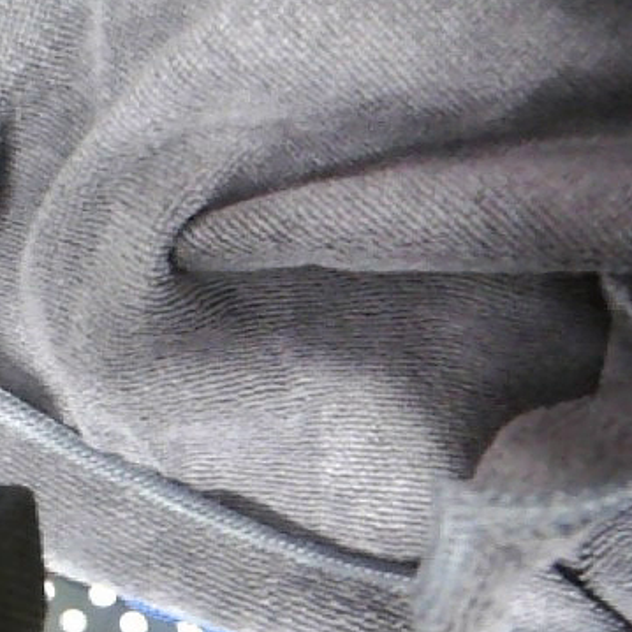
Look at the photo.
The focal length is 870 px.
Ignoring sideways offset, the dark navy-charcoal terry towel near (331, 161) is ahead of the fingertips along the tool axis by 4.9 centimeters.
